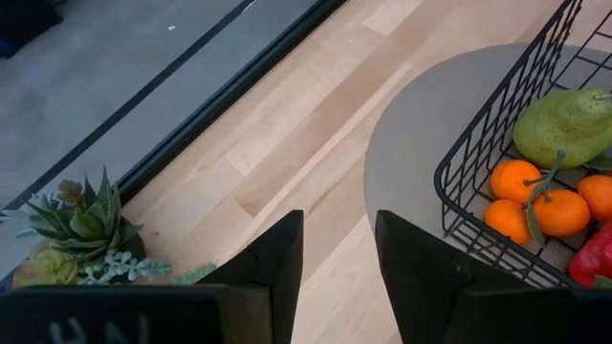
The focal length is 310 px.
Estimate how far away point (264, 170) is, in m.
0.394
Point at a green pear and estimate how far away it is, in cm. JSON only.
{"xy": [569, 125], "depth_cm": 27.0}
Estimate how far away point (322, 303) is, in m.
0.316
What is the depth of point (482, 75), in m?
0.397
